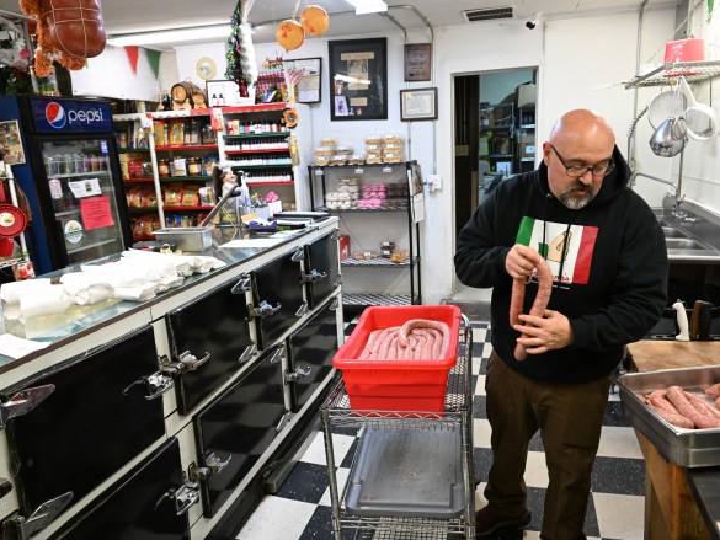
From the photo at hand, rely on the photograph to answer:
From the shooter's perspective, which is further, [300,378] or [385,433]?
[300,378]

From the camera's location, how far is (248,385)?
2.55m

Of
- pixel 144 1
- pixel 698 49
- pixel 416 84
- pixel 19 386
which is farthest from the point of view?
pixel 416 84

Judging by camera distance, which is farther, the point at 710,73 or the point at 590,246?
the point at 710,73

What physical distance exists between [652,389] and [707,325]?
93cm

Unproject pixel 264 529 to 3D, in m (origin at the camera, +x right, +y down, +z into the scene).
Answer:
(-0.44, 1.20, 2.54)

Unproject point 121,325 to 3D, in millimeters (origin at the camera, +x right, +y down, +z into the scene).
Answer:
(-779, 181, 1794)

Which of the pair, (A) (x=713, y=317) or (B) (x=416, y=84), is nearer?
(A) (x=713, y=317)

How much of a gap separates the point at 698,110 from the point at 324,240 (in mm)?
2394

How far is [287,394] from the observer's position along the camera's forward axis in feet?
9.86

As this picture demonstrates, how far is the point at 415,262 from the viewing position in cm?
565

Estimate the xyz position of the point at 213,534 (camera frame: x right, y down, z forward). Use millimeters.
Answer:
(-622, 1125, 2330)

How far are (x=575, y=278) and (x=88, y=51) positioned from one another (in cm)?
219

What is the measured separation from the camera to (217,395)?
233 cm

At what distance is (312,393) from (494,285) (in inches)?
66.2

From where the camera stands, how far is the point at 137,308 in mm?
1864

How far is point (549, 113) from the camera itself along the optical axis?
509 cm

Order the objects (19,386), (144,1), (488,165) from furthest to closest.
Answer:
(488,165) → (144,1) → (19,386)

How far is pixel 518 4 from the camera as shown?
14.6ft

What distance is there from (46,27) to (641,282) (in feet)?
8.59

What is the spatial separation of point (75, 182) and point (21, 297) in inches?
133

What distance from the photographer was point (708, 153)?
3589 millimetres

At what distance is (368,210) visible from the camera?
215 inches
